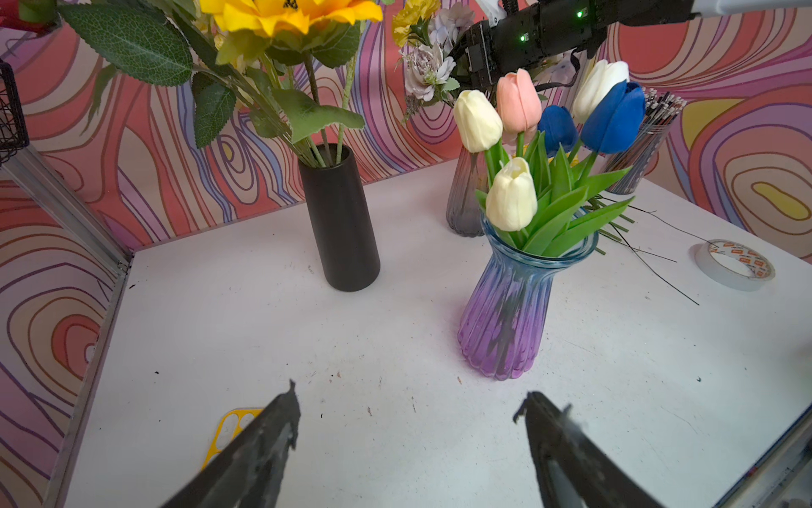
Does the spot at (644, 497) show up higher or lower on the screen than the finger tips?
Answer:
lower
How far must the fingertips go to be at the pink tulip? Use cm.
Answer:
22.5 cm
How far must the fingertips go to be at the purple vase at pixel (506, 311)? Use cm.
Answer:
22.9 cm
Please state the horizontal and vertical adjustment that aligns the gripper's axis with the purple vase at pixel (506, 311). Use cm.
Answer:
10.4 cm to the right, 10.2 cm down
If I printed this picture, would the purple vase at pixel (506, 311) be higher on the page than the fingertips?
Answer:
yes
